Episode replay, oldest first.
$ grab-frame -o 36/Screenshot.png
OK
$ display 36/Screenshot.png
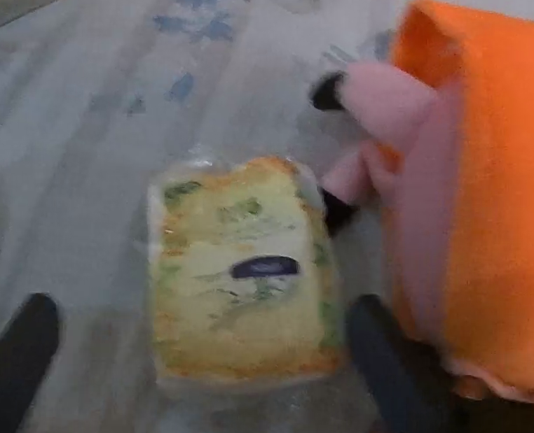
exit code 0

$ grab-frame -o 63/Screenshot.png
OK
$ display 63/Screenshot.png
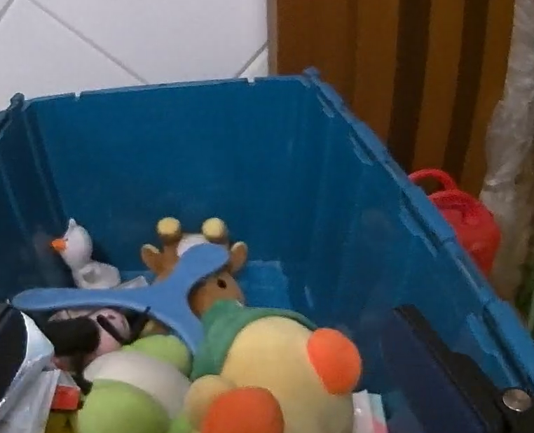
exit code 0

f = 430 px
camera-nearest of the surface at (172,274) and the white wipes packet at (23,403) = white wipes packet at (23,403)
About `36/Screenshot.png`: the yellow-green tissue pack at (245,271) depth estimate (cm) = 11
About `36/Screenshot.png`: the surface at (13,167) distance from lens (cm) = 16
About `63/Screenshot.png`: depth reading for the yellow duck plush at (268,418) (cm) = 17
